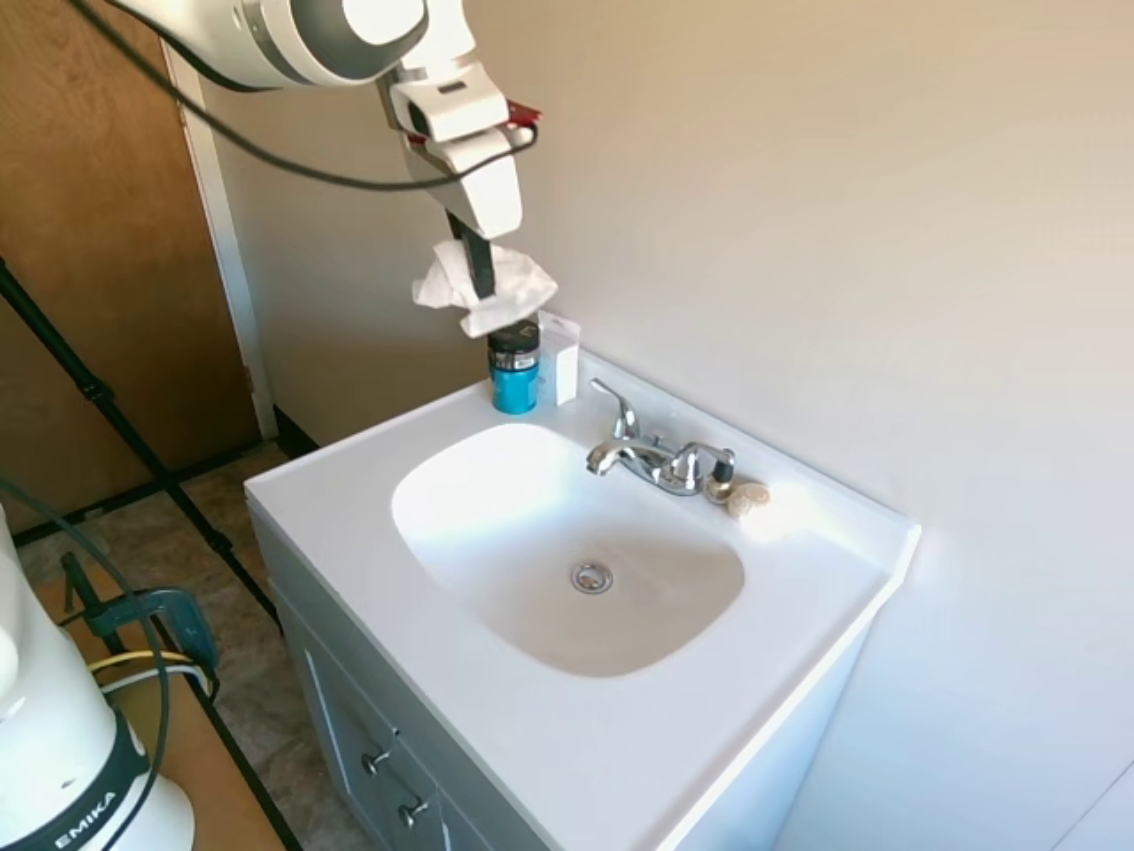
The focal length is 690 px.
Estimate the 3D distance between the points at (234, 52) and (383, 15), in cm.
10.9
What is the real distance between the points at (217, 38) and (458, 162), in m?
0.17
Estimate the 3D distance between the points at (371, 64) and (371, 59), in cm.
0.4
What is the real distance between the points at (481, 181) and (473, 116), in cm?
4.5
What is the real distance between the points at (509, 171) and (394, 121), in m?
0.11
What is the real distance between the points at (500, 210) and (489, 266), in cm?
11.9
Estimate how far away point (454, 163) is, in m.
0.51
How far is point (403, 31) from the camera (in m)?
0.45
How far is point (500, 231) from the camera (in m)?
0.54
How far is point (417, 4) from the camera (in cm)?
45.7
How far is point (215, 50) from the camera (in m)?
0.47
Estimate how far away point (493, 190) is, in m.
0.52
